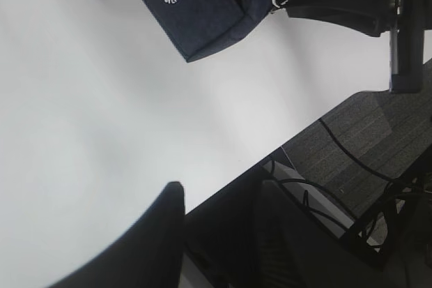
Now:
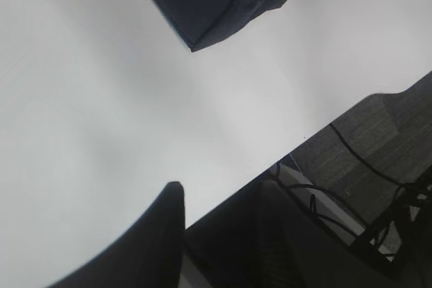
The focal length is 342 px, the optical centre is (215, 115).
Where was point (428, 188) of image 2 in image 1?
[413, 181]
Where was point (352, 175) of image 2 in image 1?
[346, 173]
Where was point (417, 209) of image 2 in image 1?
[403, 202]
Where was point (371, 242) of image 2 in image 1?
[360, 234]
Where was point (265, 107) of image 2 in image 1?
[255, 103]
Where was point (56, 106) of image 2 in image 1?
[56, 101]
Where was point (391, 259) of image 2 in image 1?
[378, 250]
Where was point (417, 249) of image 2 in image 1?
[403, 240]
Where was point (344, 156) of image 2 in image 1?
[338, 154]
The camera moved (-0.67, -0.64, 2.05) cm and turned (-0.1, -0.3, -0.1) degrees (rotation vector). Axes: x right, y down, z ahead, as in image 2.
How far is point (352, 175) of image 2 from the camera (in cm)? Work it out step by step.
Same point in image 1: (346, 173)
Lens distortion: small
Without the rotation = (346, 173) rotated by (0.1, 0.3, 0.1) degrees = (348, 173)
Shift in x = 348 - 352 = -4 px, too small to triangulate
Depth by eye ≈ 141.7 cm
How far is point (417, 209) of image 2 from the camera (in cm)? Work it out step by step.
Same point in image 1: (403, 202)
Lens distortion: small
Without the rotation = (403, 202) rotated by (0.1, 0.3, 0.1) degrees = (405, 202)
Shift in x = 405 - 417 = -12 px
Pixels from centre = 405 - 215 = 190 px
Depth = (focal length × move right - pixels from centre × move ahead) / shift = (342 × (-0.67) - 190 × 2.05) / (-12) = (-229.14 - 389.5) / (-12) = -618.64 / (-12) = 51.6 cm
